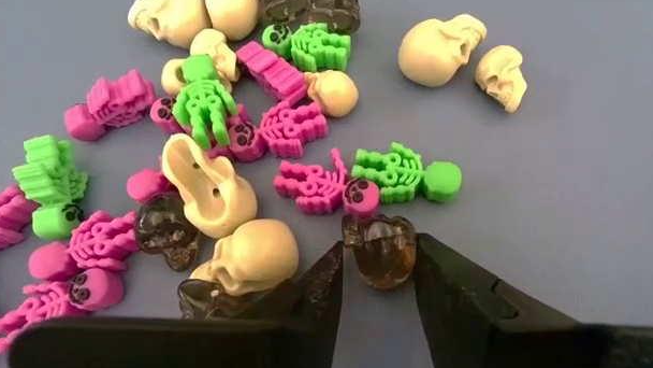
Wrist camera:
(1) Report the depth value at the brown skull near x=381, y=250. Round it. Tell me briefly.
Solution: 10 cm from the camera.
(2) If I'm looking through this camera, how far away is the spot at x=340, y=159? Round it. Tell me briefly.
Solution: Roughly 12 cm.
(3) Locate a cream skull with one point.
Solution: x=249, y=257
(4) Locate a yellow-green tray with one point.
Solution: There isn't a yellow-green tray in this view.
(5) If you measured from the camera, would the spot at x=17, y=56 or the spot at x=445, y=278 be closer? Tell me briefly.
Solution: Closer: the spot at x=445, y=278
